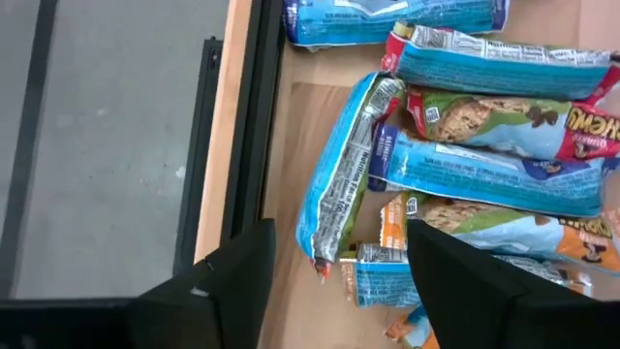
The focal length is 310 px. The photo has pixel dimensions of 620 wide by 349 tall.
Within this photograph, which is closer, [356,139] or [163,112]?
[356,139]

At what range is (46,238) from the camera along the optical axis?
43.97 inches

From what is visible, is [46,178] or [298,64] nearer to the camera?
[298,64]

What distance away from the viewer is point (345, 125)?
0.171 m

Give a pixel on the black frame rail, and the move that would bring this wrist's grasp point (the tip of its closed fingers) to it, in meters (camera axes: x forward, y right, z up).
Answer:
[247,125], offset (0.083, -0.050, 0.051)

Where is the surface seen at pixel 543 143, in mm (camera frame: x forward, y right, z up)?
(171, 127, 18)

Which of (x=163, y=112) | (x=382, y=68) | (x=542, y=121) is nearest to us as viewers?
(x=542, y=121)

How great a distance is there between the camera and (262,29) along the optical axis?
195 mm

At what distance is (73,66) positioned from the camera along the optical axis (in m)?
1.153

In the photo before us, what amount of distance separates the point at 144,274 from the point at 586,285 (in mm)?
1194

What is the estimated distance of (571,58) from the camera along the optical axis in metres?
0.171

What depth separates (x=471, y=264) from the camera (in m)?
0.071

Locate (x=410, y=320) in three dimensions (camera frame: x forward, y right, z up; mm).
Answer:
(171, 53, -78)

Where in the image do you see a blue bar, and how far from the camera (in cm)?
[342, 184], 17.4 cm

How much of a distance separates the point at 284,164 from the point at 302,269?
0.219ft

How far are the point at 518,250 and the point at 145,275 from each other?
1174mm

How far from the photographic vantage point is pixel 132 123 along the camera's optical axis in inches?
43.91

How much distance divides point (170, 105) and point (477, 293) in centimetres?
120.3

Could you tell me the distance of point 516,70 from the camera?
0.560ft
